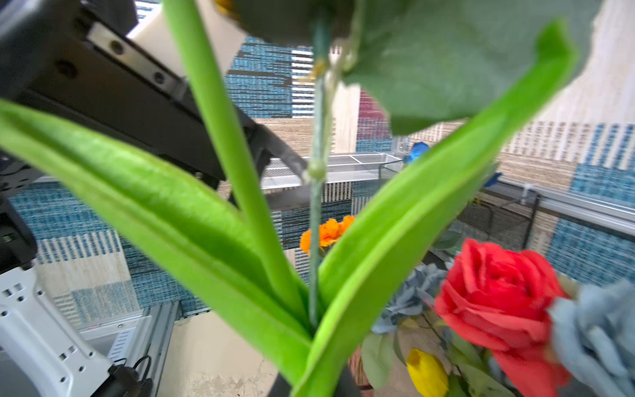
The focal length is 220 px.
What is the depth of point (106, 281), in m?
0.601
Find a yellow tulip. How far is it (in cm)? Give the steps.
Pixel: (427, 374)
Edge pixels: (412, 381), (443, 365)
Span in the image = √((443 - 412)² + (381 - 365)²) = 35 px
Real span ≈ 3.3 cm
Distance = focal length × real span / span in the image = 220 × 3.3 / 35 = 20.7 cm
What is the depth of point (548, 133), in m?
0.420
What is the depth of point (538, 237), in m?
0.446
